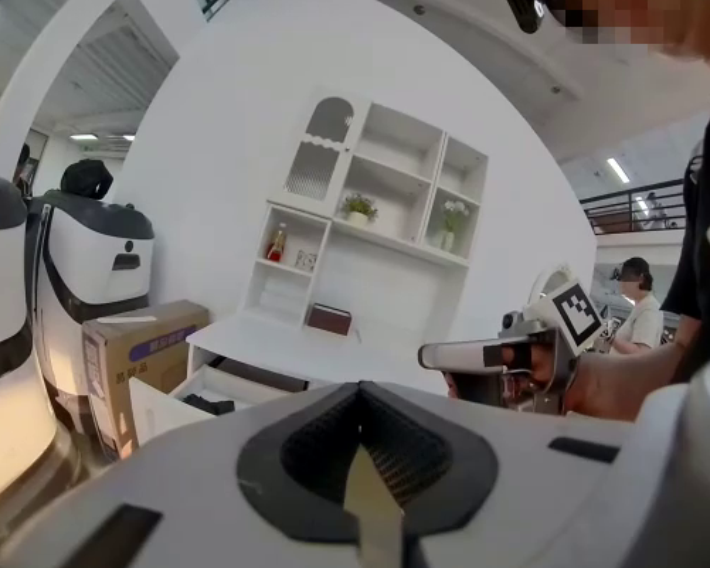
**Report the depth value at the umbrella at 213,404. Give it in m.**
0.470 meters

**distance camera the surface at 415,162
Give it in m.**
1.139 meters

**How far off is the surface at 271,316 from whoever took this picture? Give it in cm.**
95.2 centimeters

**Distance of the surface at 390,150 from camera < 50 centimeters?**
no

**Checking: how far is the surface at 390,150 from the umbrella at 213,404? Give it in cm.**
141.4 centimeters

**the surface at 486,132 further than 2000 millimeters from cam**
no

